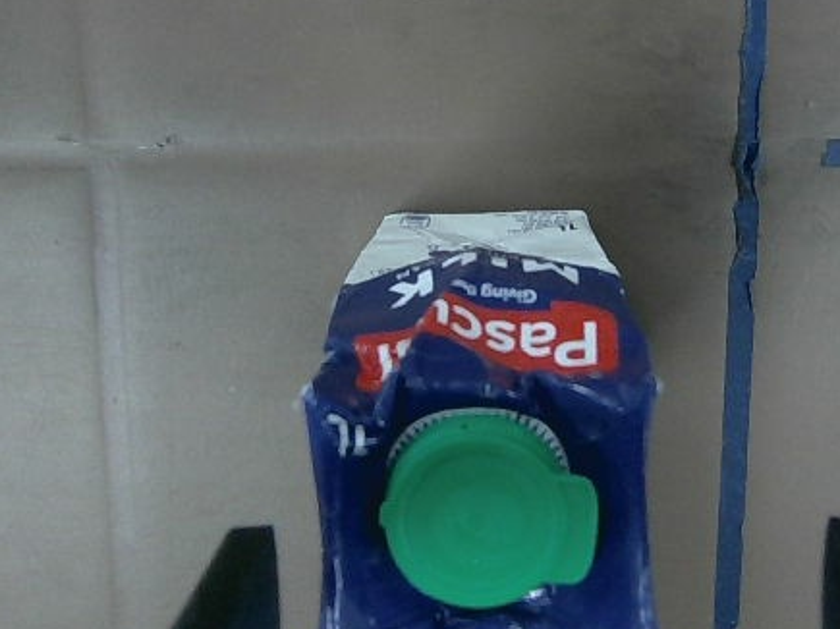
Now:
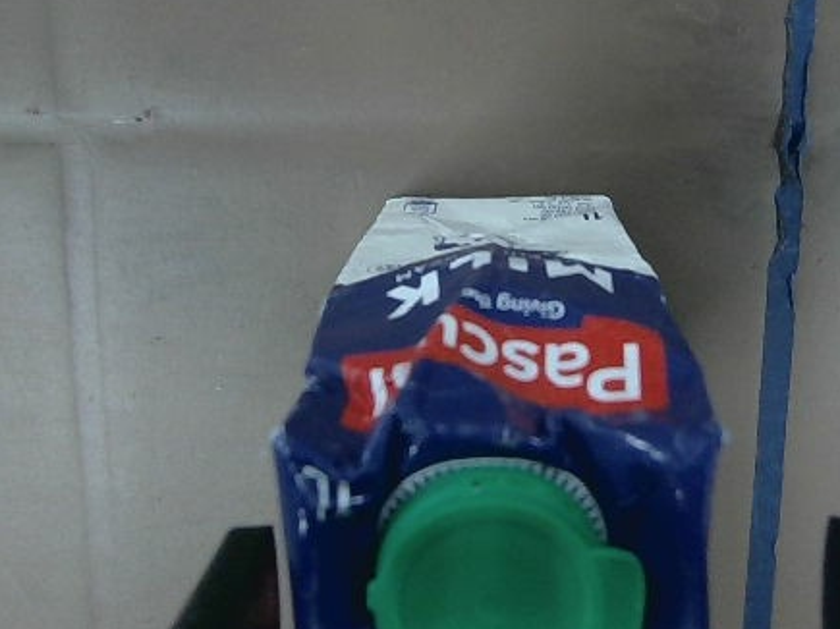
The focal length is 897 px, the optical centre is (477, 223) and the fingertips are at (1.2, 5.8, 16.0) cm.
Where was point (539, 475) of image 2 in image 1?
[515, 421]
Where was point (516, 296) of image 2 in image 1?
[497, 285]
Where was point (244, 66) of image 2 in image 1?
[255, 97]
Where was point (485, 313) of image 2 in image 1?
[471, 299]
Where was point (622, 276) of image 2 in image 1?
[587, 272]
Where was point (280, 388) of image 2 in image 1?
[289, 387]
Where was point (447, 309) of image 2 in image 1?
[440, 296]
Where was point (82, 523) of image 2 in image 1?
[106, 516]
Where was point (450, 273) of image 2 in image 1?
[443, 270]
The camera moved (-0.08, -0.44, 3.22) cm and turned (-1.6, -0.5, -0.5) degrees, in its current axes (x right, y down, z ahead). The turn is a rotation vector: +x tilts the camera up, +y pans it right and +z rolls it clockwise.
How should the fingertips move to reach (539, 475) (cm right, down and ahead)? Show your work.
Match in image 1: (515, 421)
Lens distortion: small
Corrected for the turn = (515, 421) rotated by (1.6, 0.5, 0.5) degrees = (521, 395)
Shift in y = 395 - 475 = -80 px
Pixels from centre = 395 - 223 = 172 px
Depth = (focal length × move down - pixels from centre × move ahead) / shift = (897 × (-0.44) - 172 × 3.22) / (-80) = (-394.68 - 553.84) / (-80) = -948.52 / (-80) = 11.9 cm
Right of the camera = (x - centre x) × depth / focal length = (539 - 477) × 11.9 / 897 = 0.8 cm
Down from the camera = (y - centre y) × depth / focal length = (475 - 223) × 11.9 / 897 = 3.3 cm
From the fingertips = (right, down, depth) - fingertips = (0.8, 3.3, 11.9) - (1.2, 5.8, 16.0) = (-0.4, -2.5, -4.1) cm
Is that point where the fingertips would close? no
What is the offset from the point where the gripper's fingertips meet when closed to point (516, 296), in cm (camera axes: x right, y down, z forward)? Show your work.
Match in image 1: (497, 285)
Lens distortion: small
Corrected for the turn = (497, 285) rotated by (1.6, 0.5, 0.5) degrees = (504, 260)
Shift in y = 260 - 296 = -36 px
Pixels from centre = 260 - 223 = 37 px
Depth = (focal length × move down - pixels from centre × move ahead) / shift = (897 × (-0.44) - 37 × 3.22) / (-36) = (-394.68 - 119.14) / (-36) = -513.82 / (-36) = 14.3 cm
Right of the camera = (x - centre x) × depth / focal length = (516 - 477) × 14.3 / 897 = 0.6 cm
Down from the camera = (y - centre y) × depth / focal length = (296 - 223) × 14.3 / 897 = 1.2 cm
From the fingertips = (right, down, depth) - fingertips = (0.6, 1.2, 14.3) - (1.2, 5.8, 16.0) = (-0.6, -4.6, -1.7) cm
Is that point where the fingertips would close? no
